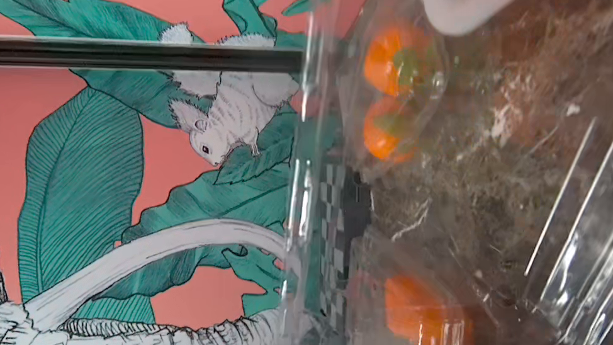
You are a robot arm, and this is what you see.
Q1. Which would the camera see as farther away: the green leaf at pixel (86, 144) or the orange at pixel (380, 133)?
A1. My answer is the green leaf.

